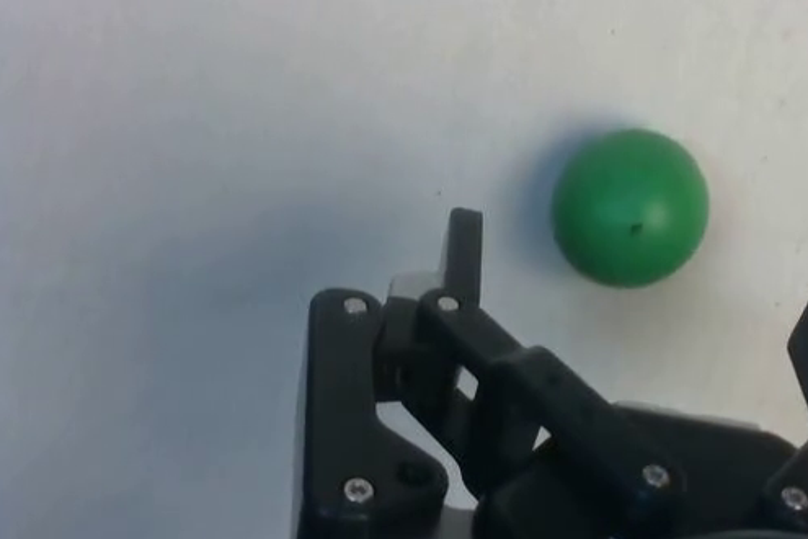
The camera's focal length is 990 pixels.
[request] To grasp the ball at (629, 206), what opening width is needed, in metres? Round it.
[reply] 0.04
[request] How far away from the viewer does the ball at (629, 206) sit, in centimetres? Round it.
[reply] 26
